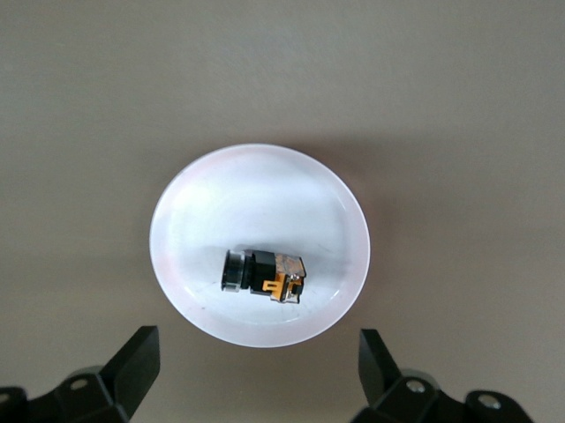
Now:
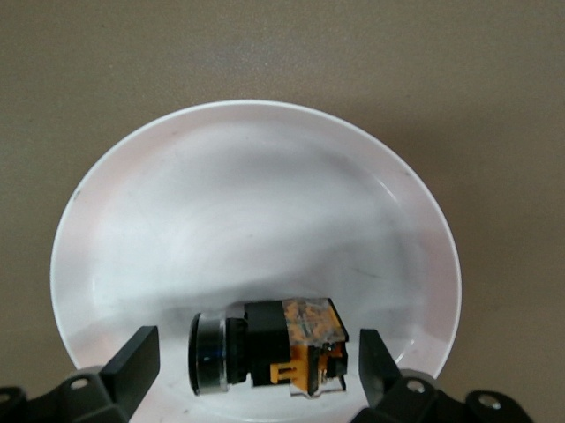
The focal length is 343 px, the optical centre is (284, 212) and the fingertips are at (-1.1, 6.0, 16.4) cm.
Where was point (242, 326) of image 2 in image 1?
[252, 260]
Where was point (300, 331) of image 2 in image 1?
[282, 268]
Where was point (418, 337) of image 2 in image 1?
[343, 289]
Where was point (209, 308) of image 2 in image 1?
[232, 250]
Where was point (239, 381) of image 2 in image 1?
[245, 287]
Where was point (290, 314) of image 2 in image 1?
[277, 259]
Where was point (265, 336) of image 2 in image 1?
[264, 266]
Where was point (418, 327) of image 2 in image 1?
[344, 283]
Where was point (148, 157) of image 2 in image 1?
[221, 161]
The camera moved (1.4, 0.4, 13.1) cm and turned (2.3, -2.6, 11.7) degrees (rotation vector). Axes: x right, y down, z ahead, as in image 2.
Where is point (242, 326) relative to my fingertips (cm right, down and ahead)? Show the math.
Match in image 1: (252, 260)
Lens distortion: small
With the camera's turn undone = (252, 260) rotated by (-2.3, 2.6, -11.7) degrees = (279, 278)
Parallax in y = 278 - 326 = -48 px
Pixels from centre = 278 - 212 = 66 px
Depth = (focal length × move down - pixels from centre × move ahead) / parallax = (343 × 0.4 - 66 × 13.1) / (-48) = (137.2 - 864.6) / (-48) = -727.4 / (-48) = 15.2 cm
Right of the camera = (x - centre x) × depth / focal length = (242 - 284) × 15.2 / 343 = -1.9 cm
Down from the camera = (y - centre y) × depth / focal length = (326 - 212) × 15.2 / 343 = 5.1 cm
Offset = (right, down, depth) - fingertips = (-1.9, 5.1, 15.2) - (-1.1, 6.0, 16.4) = (-0.8, -0.9, -1.2) cm
Would the fingertips close on that exact spot? maybe
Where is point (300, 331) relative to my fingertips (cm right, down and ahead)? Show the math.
Match in image 1: (282, 268)
Lens distortion: small
With the camera's turn undone = (282, 268) rotated by (-2.3, 2.6, -11.7) degrees = (310, 280)
Parallax in y = 280 - 331 = -51 px
Pixels from centre = 280 - 212 = 68 px
Depth = (focal length × move down - pixels from centre × move ahead) / parallax = (343 × 0.4 - 68 × 13.1) / (-51) = (137.2 - 890.8) / (-51) = -753.6 / (-51) = 14.8 cm
Right of the camera = (x - centre x) × depth / focal length = (300 - 284) × 14.8 / 343 = 0.7 cm
Down from the camera = (y - centre y) × depth / focal length = (331 - 212) × 14.8 / 343 = 5.1 cm
Offset = (right, down, depth) - fingertips = (0.7, 5.1, 14.8) - (-1.1, 6.0, 16.4) = (1.8, -0.9, -1.6) cm
Would the fingertips close on that exact spot? yes
